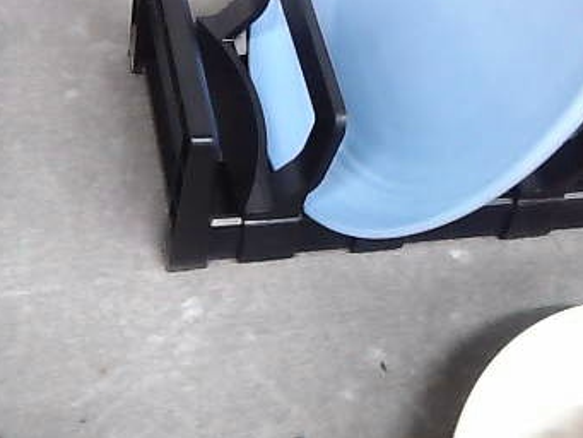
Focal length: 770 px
Estimate how far the spot at pixel [91, 288] lies from the spot at pixel [159, 286] in the physical scene. In m, please. Leave out the unit.
0.027
does the spot at pixel [91, 288] sit further than 0.1 meters away from the lens
(yes/no)
Yes.
What's the distance to the spot at pixel [356, 31] from the camera position? In m, please. Leave out the unit.
0.342
